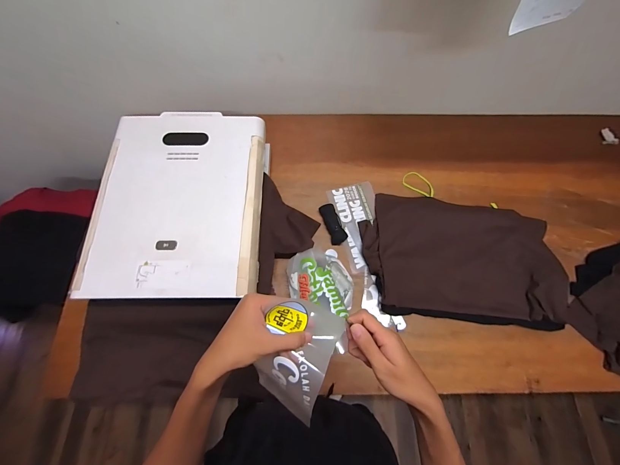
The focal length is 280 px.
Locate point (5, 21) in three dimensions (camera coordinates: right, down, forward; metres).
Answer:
(-1.260, -0.873, 1.142)

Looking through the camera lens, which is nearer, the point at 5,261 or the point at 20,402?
the point at 5,261

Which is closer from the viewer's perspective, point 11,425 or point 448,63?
point 448,63

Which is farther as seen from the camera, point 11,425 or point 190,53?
point 11,425

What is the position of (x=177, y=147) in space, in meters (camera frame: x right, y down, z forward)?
(-0.360, -0.233, 0.751)

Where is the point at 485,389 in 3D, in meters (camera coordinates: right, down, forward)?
(0.448, 0.399, 0.706)

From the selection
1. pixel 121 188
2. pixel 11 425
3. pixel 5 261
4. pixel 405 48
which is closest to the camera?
pixel 121 188

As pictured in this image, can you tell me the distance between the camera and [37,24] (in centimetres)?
122.7

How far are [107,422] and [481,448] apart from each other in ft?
5.871

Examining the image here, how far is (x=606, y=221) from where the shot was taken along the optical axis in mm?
878

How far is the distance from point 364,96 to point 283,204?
53.3 cm

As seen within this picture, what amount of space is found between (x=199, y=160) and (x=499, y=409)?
1831 millimetres

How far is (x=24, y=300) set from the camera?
1.271m

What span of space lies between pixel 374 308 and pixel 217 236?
0.471 m

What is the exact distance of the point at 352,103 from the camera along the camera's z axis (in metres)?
1.038

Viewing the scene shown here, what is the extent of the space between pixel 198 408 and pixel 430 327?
63.9 cm

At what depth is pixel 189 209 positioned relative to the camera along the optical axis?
0.677 metres

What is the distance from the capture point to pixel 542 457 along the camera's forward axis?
4.377ft

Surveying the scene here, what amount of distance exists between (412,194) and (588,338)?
0.612 meters

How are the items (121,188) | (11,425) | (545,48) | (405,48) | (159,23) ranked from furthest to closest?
(545,48), (11,425), (405,48), (159,23), (121,188)

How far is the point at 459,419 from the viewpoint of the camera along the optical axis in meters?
1.380

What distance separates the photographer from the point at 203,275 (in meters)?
0.620

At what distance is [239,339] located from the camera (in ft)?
1.042
